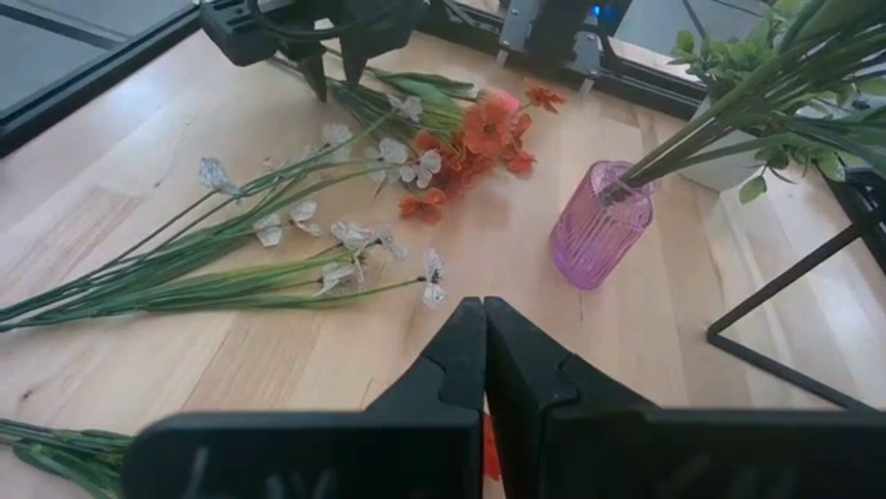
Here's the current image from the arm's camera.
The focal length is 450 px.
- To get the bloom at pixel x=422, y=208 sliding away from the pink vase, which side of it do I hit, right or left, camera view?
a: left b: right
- b
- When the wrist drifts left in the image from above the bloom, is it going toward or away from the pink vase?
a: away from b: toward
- a
